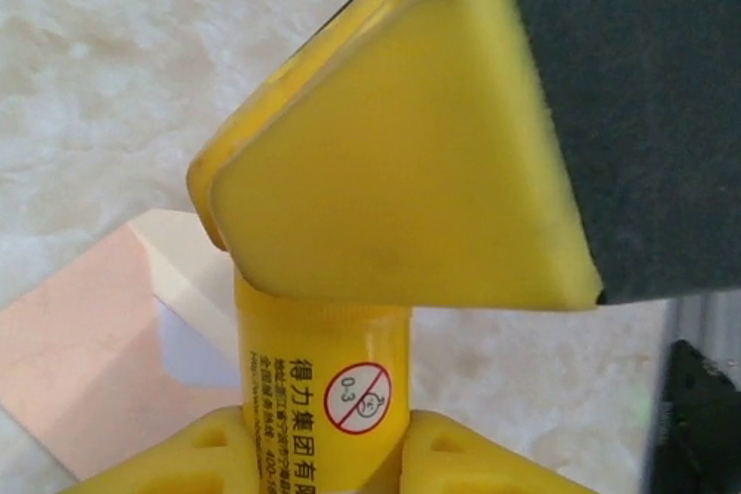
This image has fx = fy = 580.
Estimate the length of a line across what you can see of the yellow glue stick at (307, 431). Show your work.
Real size: about 2.2 cm
Edges: (249, 431), (404, 431)
Apparent size = 404 - 249 = 155 px
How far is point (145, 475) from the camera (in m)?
0.07
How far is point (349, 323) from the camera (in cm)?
7.3
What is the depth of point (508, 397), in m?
0.40
